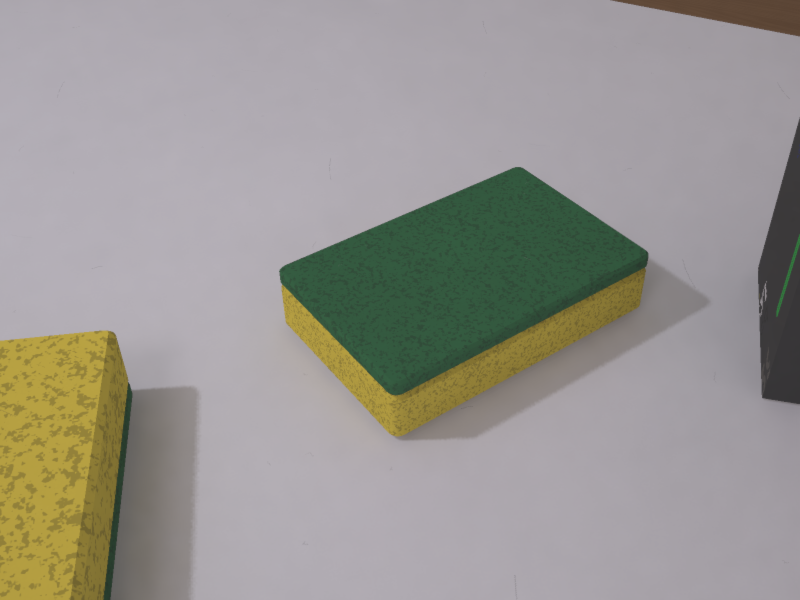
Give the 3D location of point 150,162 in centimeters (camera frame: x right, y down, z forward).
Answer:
(-11.2, -6.2, 43.9)

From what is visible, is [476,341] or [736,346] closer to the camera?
[476,341]

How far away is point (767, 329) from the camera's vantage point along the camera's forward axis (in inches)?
12.96

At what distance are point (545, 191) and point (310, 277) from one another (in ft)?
0.32

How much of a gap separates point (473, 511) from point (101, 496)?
10.6 centimetres

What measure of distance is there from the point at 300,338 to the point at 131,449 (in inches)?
2.75

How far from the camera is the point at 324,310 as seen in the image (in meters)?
0.32

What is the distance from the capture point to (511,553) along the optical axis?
27.8 cm

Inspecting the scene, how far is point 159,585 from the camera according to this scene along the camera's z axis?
27.2 cm

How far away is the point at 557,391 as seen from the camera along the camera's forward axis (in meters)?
0.33

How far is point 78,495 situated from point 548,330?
0.513 feet

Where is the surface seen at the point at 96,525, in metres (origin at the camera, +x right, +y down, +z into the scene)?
(-0.081, 0.060, 0.261)

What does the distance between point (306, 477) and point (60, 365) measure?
0.270ft

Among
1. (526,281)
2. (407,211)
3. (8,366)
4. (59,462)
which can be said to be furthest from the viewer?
(407,211)

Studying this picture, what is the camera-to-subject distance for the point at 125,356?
1.125 feet

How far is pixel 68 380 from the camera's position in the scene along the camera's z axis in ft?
0.96

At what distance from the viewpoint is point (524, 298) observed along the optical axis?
323 mm

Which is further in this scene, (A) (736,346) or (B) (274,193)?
(B) (274,193)

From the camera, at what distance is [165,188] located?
0.42 meters

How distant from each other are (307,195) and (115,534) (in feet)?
0.59

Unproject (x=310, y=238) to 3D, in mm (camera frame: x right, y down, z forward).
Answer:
(-36, -25, 393)

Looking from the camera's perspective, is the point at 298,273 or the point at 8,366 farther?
the point at 298,273

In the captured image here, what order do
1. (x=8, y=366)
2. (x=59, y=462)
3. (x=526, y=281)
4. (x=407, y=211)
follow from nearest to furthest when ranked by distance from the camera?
1. (x=59, y=462)
2. (x=8, y=366)
3. (x=526, y=281)
4. (x=407, y=211)
